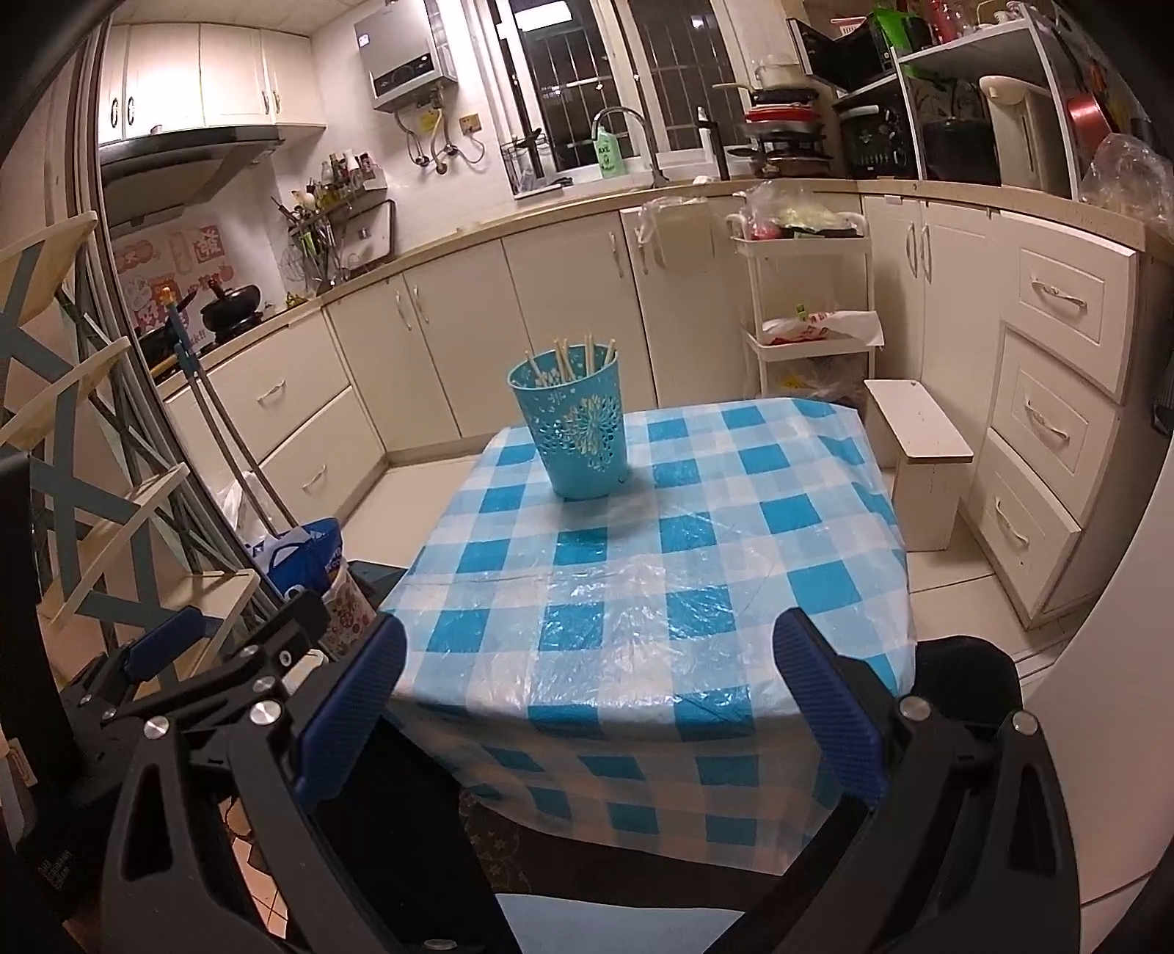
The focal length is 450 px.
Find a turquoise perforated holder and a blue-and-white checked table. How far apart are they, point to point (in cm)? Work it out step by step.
Turquoise perforated holder: at (577, 434), depth ~ 49.2 cm
Blue-and-white checked table: at (661, 573), depth ~ 42.3 cm
Offset in the image plane ~ 16.3 cm
Depth offset = 49.2 - 42.3 = 6.9 cm
Distance = sqrt(offset in the image plane**2 + depth offset**2) = sqrt(16.3**2 + 6.9**2) = 17.7 cm
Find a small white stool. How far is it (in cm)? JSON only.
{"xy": [925, 456], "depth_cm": 70.5}
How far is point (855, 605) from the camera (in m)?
0.323
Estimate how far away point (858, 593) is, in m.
0.331
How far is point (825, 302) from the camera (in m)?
1.180
